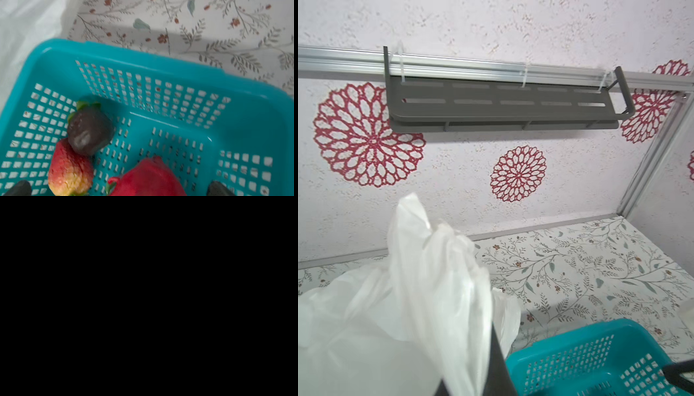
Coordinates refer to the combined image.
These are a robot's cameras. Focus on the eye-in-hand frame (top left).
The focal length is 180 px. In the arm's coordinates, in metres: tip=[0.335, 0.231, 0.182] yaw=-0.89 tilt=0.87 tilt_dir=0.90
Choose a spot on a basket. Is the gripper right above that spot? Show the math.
Basket: at (142, 56)
Where the gripper would land: (141, 179)
Error right in the image ≈ 0.011 m
Error up in the image ≈ 0.103 m
Image right, in the arm's axes = (cos(yaw), sin(yaw)) = (cos(-0.89), sin(-0.89)) = (0.629, -0.777)
Image up, in the arm's axes = (-sin(yaw), cos(yaw)) = (0.777, 0.629)
Move = error right · image right + error up · image up = 0.011 · (0.629, -0.777) + 0.103 · (0.777, 0.629) = (0.087, 0.056) m
Target = tip + move = (0.335, 0.231) + (0.087, 0.056) = (0.422, 0.287) m
Length of the move = √(0.087² + 0.056²) = 0.103 m
Lined up (within 0.02 m)? 0.103 ≥ 0.02, so no
